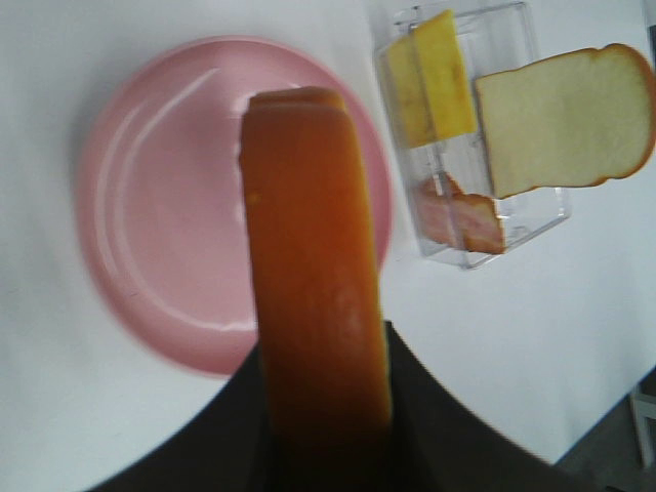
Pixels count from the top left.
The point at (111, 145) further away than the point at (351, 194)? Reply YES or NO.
YES

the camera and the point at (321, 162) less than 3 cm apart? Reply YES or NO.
NO

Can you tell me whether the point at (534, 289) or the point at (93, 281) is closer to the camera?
the point at (93, 281)

